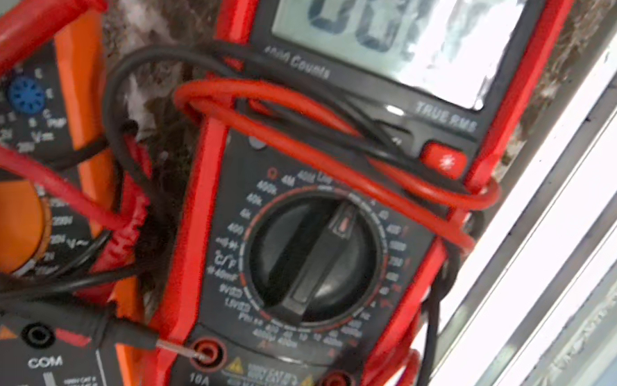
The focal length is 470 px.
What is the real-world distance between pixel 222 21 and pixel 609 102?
0.149m

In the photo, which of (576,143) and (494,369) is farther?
(494,369)

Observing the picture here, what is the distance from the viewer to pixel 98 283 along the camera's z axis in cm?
12.2

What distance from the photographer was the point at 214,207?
0.387 feet

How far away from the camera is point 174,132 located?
0.162 meters

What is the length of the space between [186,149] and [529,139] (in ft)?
0.417

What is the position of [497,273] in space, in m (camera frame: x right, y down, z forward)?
(0.077, 0.032, 0.199)

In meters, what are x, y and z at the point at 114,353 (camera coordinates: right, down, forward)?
(-0.064, 0.049, 0.146)

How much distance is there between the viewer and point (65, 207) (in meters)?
0.125

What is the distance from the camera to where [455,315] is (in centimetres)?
20.2

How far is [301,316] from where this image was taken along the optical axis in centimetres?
12.9

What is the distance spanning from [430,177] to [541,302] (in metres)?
0.123

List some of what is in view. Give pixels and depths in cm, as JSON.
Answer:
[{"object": "black probe", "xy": [85, 318], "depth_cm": 12.3}, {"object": "aluminium rail", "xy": [559, 235], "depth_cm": 19.7}, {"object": "red multimeter", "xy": [344, 150], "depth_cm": 11.5}]

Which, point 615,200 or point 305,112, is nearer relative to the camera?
point 305,112

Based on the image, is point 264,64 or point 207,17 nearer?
point 264,64

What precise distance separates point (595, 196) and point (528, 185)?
29 millimetres

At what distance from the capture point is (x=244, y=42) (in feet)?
0.353

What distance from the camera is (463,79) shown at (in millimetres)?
118
